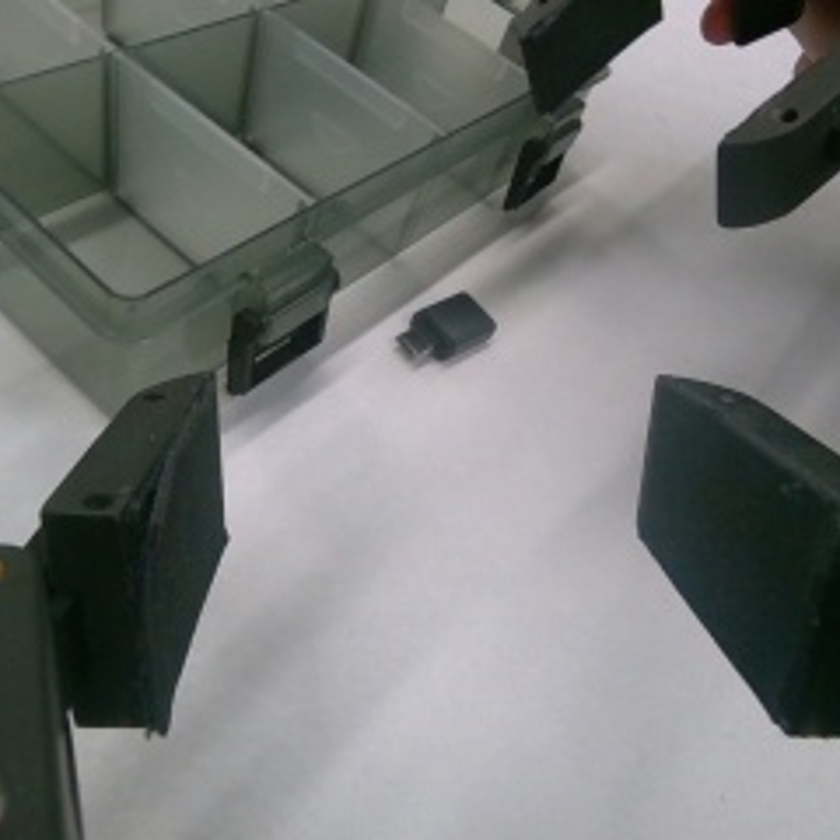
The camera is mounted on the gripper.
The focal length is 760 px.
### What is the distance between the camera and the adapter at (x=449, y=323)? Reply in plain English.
From the viewpoint of this photo, the adapter at (x=449, y=323) is 7.8 inches away.

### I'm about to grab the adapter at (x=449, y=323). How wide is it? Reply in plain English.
In reality, the adapter at (x=449, y=323) is 0.6 inches wide.

